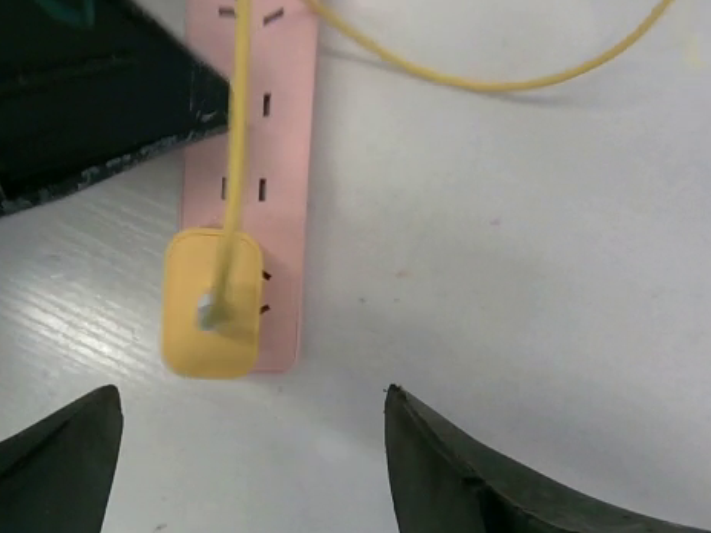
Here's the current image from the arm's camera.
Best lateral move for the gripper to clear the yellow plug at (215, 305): right.
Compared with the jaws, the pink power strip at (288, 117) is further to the right in the image.
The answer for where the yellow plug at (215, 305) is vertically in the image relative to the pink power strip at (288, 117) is down.
